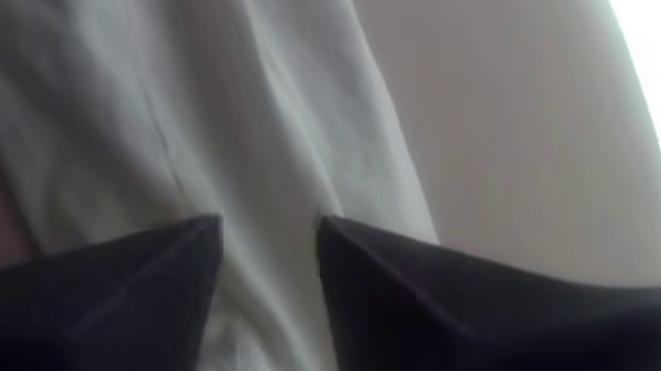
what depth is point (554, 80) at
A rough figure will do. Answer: 0.30 m, roughly.
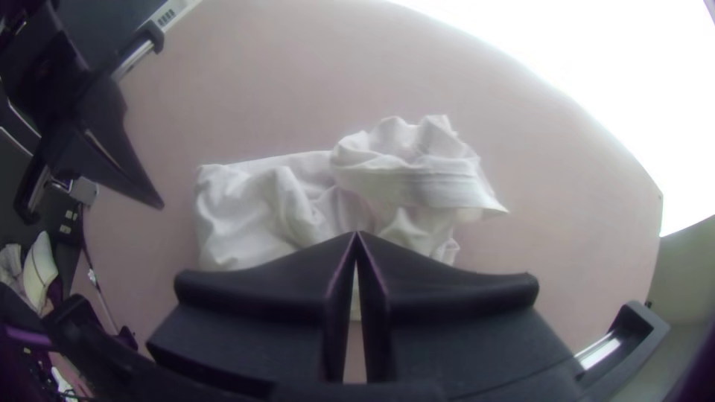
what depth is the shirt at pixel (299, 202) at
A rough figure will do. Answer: 0.18 m, roughly.
